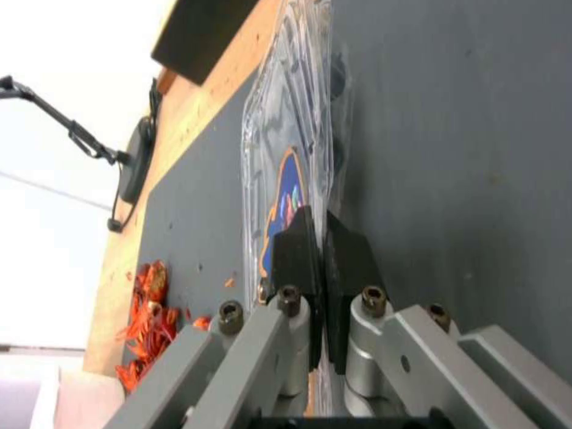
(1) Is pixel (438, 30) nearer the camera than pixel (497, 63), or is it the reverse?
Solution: pixel (497, 63)
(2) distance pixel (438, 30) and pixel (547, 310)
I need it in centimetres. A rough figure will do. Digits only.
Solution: 12
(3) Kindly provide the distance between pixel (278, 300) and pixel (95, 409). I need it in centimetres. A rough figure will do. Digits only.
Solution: 43
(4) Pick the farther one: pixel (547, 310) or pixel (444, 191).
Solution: pixel (444, 191)
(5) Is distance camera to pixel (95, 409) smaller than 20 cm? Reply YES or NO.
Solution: NO
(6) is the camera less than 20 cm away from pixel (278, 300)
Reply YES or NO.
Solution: YES
